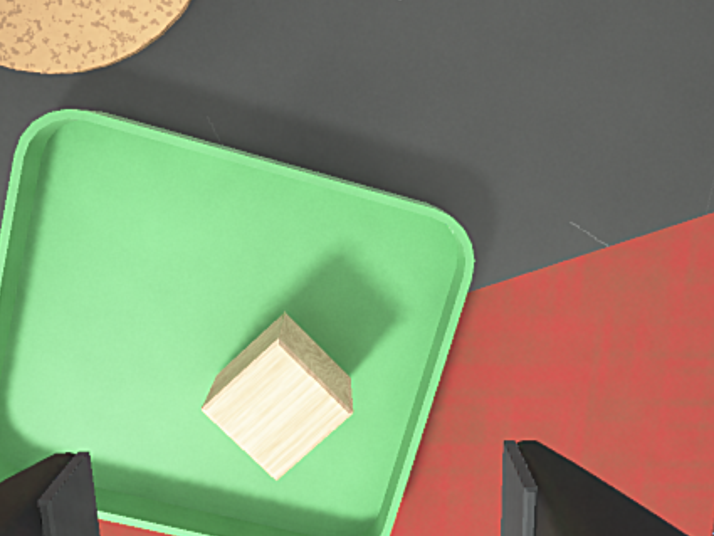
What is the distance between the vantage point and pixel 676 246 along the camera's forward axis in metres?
0.24

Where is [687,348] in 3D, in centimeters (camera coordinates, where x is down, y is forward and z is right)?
(2.8, 24.5, 11.5)

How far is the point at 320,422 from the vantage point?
0.21m

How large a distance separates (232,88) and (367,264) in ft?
0.23

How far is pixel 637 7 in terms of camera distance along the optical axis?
0.22m

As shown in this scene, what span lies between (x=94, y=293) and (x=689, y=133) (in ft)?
0.65

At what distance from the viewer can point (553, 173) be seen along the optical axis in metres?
0.23

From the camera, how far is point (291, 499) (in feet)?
0.81

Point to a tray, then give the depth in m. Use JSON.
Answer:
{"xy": [180, 299], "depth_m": 0.232}

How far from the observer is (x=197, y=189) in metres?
0.23

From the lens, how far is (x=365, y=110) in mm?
226

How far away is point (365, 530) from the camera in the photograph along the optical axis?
9.87 inches

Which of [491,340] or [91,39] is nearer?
[91,39]

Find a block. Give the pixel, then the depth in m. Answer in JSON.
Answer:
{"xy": [279, 397], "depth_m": 0.207}

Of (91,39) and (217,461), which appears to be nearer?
(91,39)

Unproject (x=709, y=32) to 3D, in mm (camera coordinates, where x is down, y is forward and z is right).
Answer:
(-74, 225, 111)

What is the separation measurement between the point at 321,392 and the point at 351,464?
51mm

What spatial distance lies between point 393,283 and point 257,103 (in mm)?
71
